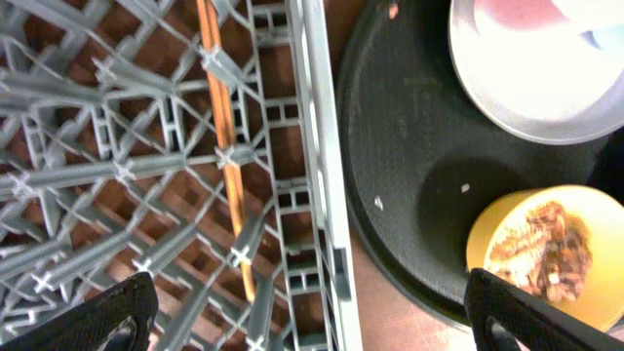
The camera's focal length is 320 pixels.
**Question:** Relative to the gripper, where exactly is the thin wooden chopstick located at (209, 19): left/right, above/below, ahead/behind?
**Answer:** 2.8 in to the left, 2.9 in up and 6.7 in forward to get there.

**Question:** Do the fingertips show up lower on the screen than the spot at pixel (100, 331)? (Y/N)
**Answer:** N.

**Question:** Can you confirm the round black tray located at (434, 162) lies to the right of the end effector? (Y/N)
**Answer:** Y

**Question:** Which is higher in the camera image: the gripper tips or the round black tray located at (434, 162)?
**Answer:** The round black tray located at (434, 162) is higher in the camera image.

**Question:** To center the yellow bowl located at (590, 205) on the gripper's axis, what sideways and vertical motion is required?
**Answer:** The in-plane displacement from the gripper axis to the yellow bowl located at (590, 205) amounts to 8.4 in to the right and 2.1 in down.

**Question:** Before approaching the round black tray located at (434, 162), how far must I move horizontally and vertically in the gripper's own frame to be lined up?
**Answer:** The sideways and vertical offset from the gripper's axis to the round black tray located at (434, 162) is 4.0 in to the right and 1.3 in down.

